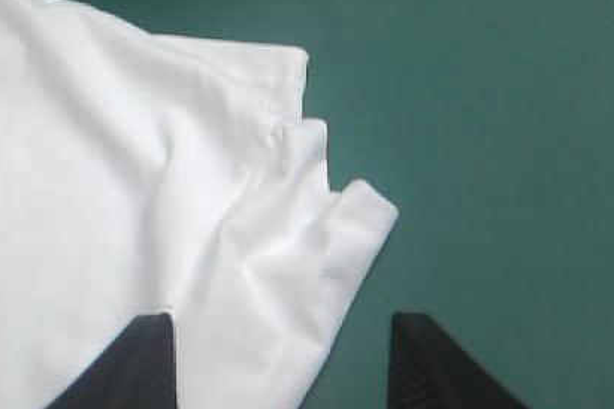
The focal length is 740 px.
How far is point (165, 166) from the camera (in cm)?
34.9
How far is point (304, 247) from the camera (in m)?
0.329
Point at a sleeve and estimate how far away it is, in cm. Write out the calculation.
Position in the image: (353, 223)
Endpoints: (174, 314), (313, 378)
Size in pixels = sqrt((313 - 174)^2 + (378 - 314)^2) = 153 px
Physical size: about 6.5 cm
Depth = focal length * physical size / size in pixels = 740 * 6.5 / 153 = 31.4 cm
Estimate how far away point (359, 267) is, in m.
0.324
